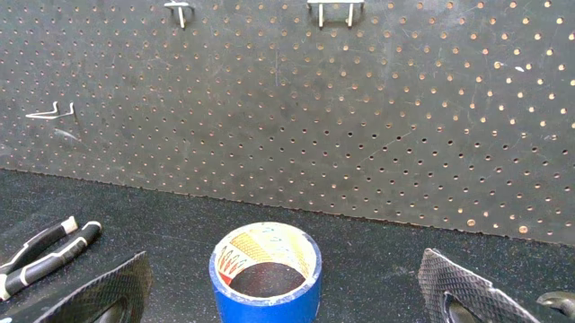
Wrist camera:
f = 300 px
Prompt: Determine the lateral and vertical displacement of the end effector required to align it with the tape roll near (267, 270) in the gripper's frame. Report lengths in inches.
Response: It's 0.8 inches to the left and 6.2 inches down in the gripper's frame.

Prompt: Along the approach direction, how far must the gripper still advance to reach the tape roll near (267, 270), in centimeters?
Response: The tape roll near (267, 270) is 13.3 centimeters ahead.

